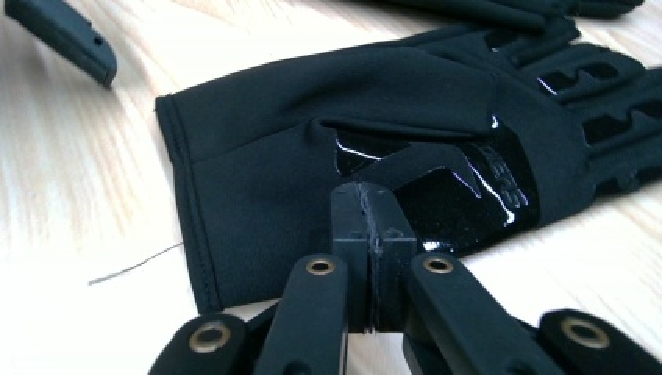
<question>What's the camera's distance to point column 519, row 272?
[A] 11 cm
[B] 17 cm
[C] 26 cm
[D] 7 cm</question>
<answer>[A] 11 cm</answer>
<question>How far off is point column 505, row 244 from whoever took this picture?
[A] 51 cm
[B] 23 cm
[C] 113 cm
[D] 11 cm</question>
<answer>[D] 11 cm</answer>
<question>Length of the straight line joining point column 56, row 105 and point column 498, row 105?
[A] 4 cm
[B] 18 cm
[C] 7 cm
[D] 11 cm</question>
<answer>[B] 18 cm</answer>
